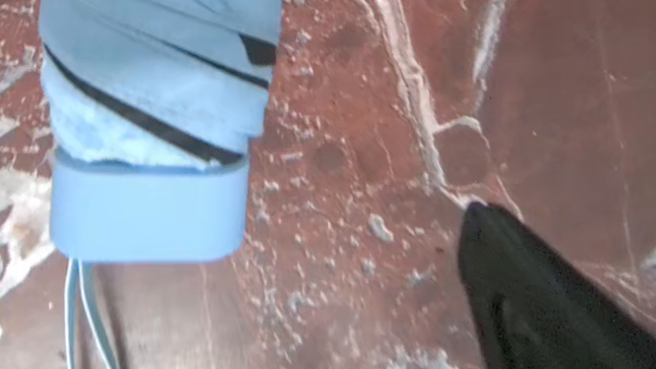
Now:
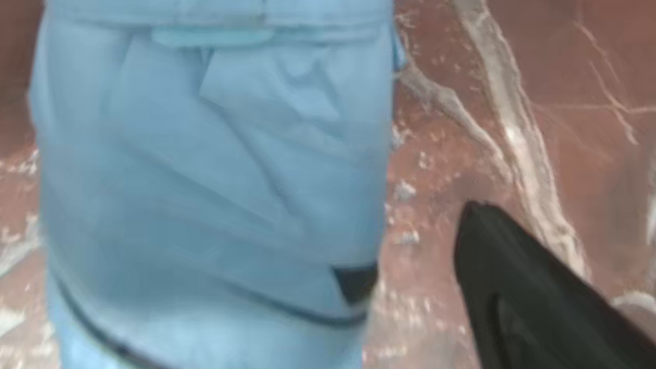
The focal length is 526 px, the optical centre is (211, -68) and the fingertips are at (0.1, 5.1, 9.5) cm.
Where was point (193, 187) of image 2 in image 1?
out of view
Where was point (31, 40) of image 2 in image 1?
out of view
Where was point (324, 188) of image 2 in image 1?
out of view
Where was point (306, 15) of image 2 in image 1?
out of view
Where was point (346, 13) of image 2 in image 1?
out of view
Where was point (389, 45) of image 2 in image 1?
out of view
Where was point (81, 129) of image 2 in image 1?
out of view
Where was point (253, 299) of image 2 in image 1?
[189, 56]
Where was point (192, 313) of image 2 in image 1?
[147, 65]
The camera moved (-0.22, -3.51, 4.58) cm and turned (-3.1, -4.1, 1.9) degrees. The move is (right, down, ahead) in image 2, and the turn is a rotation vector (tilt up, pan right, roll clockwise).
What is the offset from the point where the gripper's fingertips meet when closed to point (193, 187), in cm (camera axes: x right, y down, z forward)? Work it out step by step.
In image 1: out of view, so can't triangulate
Depth by eye ≈ 8.5 cm
Right of the camera ≈ -0.3 cm
Down from the camera ≈ 3.9 cm
Offset = (right, down, depth) − fingertips = (-0.3, 3.9, 8.5) − (0.1, 5.1, 9.5) = (-0.4, -1.2, -1.0) cm
Between the fingers? maybe
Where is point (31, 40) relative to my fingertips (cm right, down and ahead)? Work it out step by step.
In image 1: out of view, so can't triangulate
Depth by eye ≈ 12.0 cm
Right of the camera ≈ -4.1 cm
Down from the camera ≈ 2.3 cm
Offset = (right, down, depth) − fingertips = (-4.1, 2.3, 12.0) − (0.1, 5.1, 9.5) = (-4.2, -2.8, 2.5) cm
Between the fingers? no
